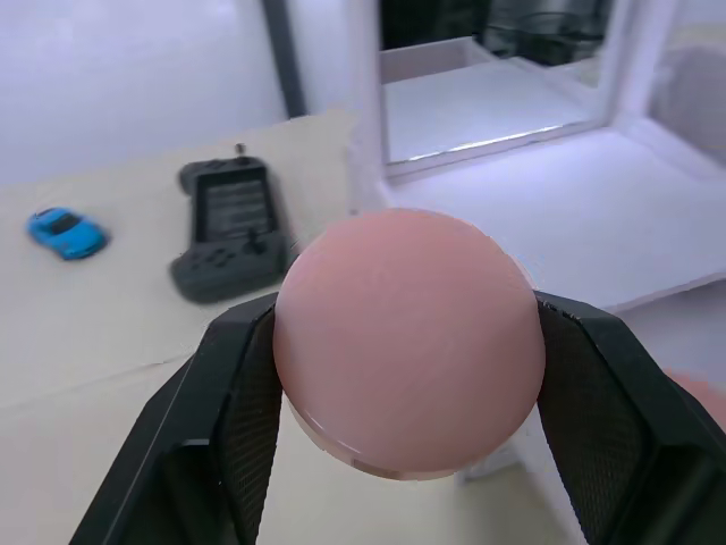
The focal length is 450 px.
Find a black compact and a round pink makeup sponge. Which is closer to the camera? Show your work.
Black compact: at (238, 254), depth ≈ 36.1 cm
Round pink makeup sponge: at (410, 346), depth ≈ 7.9 cm
Depths: 7.9 < 36.1
Closer to the camera: round pink makeup sponge
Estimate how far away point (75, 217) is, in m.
0.445
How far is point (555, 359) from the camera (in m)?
0.080
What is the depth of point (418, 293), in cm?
8.3
